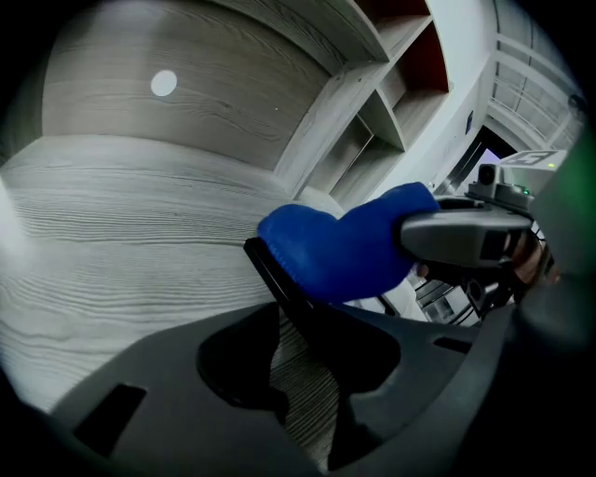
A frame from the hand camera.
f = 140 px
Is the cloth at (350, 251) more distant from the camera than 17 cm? No.
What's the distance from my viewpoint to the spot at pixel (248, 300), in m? 0.099 m.
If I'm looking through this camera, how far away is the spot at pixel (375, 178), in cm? 39.4 cm.
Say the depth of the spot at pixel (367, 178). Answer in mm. 414 mm.
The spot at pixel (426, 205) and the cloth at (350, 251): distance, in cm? 6.0 cm.
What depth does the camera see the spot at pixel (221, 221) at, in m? 0.142 m.
